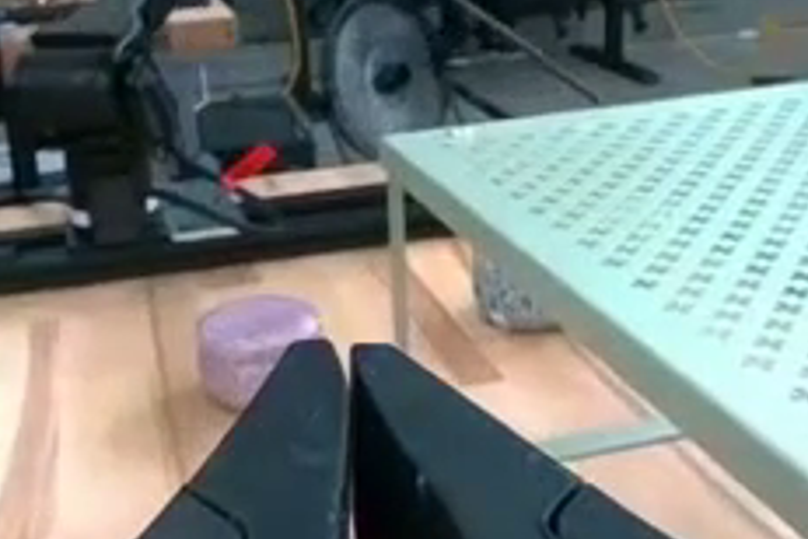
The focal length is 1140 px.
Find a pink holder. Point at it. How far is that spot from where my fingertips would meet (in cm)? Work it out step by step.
Where the fingertips would meet: at (367, 403), depth ≈ 10.9 cm
Pink holder: at (250, 327), depth ≈ 54.2 cm
Ahead = object depth - fingertip depth = 54.2 - 10.9 = 43.3 cm
Right of the fingertips ≈ -1.4 cm
Down from the fingertips ≈ 3.7 cm
Straight-line distance = sqrt(ahead^2 + right^2 + down^2) = sqrt(43.3^2 + (-1.4)^2 + 3.7^2) = 43.5 cm
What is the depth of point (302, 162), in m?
2.238
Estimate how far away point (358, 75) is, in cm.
351.8
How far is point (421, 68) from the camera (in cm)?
358.2
